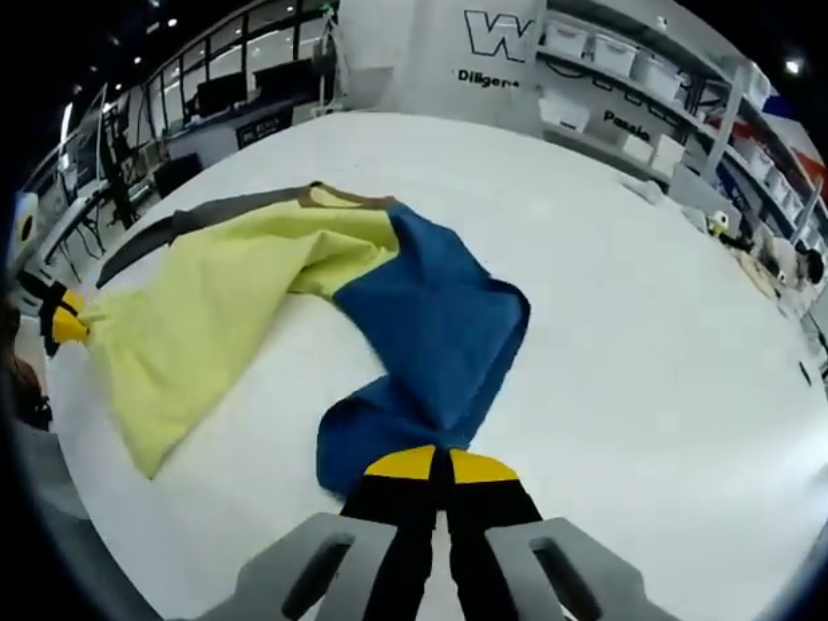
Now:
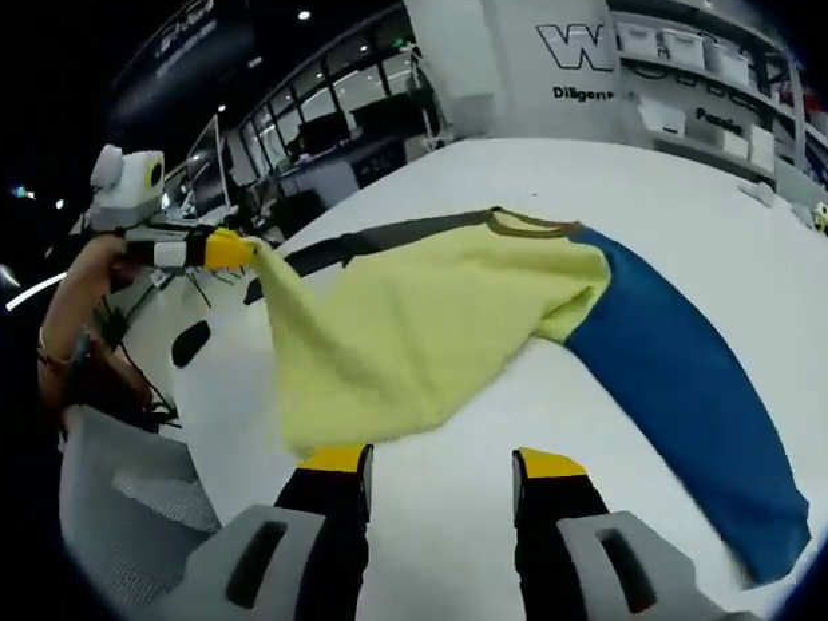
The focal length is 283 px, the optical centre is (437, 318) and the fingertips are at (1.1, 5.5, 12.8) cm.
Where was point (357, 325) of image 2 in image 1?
[157, 307]
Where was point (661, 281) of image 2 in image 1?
[456, 247]
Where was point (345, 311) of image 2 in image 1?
[156, 294]
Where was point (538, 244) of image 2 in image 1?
[333, 220]
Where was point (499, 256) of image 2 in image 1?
[295, 227]
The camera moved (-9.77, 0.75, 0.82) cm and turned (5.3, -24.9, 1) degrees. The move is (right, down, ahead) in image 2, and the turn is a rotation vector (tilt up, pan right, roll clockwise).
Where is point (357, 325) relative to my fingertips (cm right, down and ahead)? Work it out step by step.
Match in image 1: (157, 307)
Lens distortion: too large to triangulate
Depth: about 27.8 cm
Right of the camera: about -8.1 cm
Down from the camera: about 0.7 cm
From the fingertips = (right, down, depth) - fingertips = (-8.1, 0.7, 27.8) - (1.1, 5.5, 12.8) = (-9.2, -4.8, 15.0) cm
Between the fingers? no
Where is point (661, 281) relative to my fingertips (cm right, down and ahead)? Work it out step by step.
Match in image 1: (456, 247)
Lens distortion: too large to triangulate
Depth: about 21.8 cm
Right of the camera: about 22.6 cm
Down from the camera: about -3.8 cm
From the fingertips = (right, down, depth) - fingertips = (22.6, -3.8, 21.8) - (1.1, 5.5, 12.8) = (21.5, -9.3, 9.0) cm
Between the fingers? no
